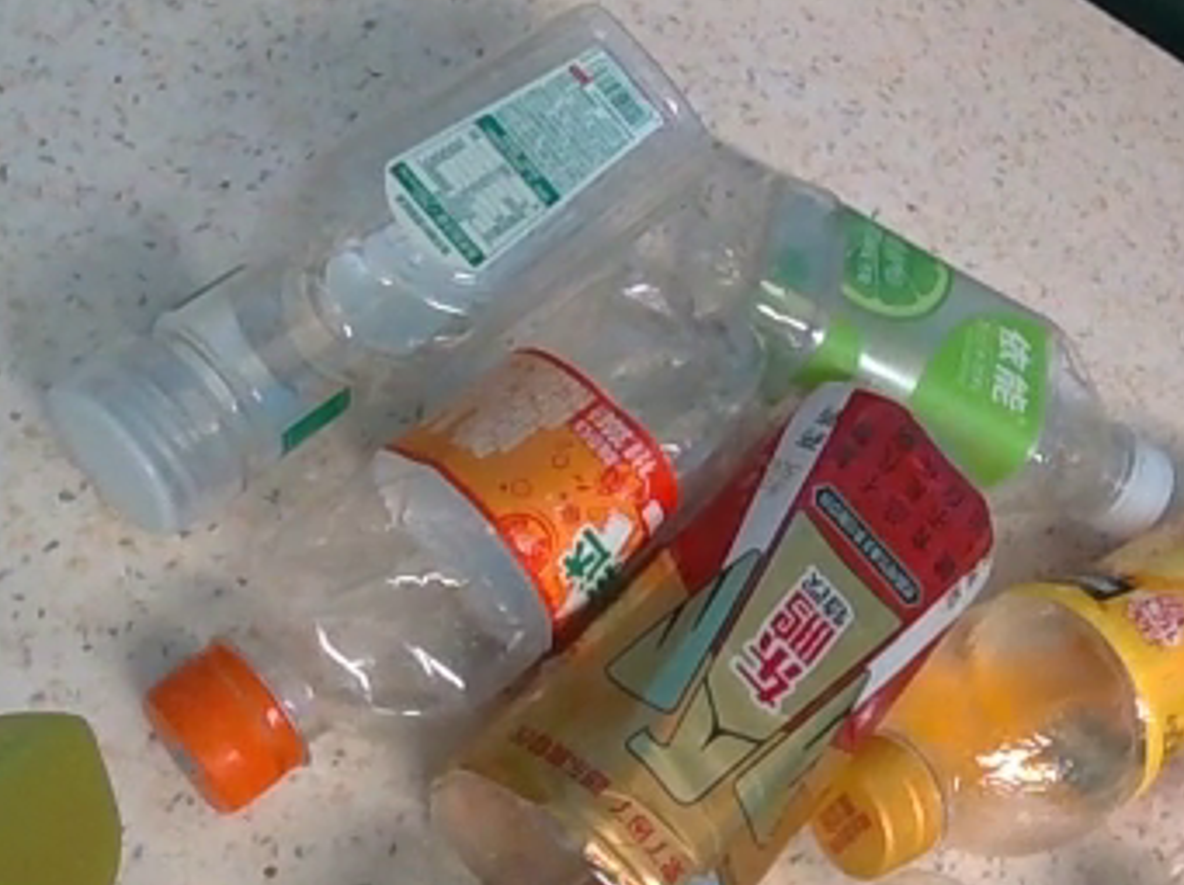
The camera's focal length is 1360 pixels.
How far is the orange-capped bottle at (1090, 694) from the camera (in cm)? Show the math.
Real span ≈ 5.9 cm
Endpoints: (1016, 588), (1151, 782)
Span in pixels = √((1151 - 1016)² + (782 - 588)²) = 236 px
Depth = focal length × real span / span in pixels = 1360 × 5.9 / 236 = 34.0 cm
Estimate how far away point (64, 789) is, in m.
0.088
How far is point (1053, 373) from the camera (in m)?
0.390
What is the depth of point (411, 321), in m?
0.292
